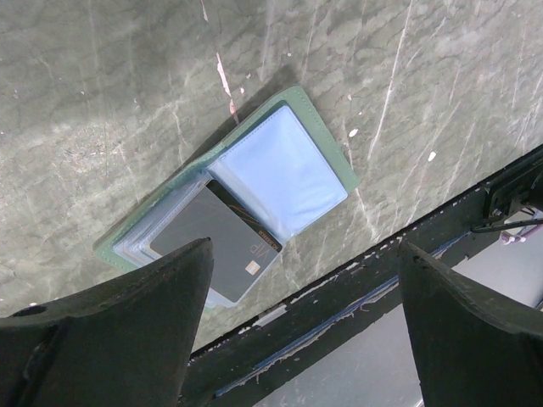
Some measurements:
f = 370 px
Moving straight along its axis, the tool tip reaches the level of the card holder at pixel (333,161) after 4.3 inches.
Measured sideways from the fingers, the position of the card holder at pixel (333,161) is 0.6 inches to the right.
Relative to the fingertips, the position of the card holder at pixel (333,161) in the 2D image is higher.
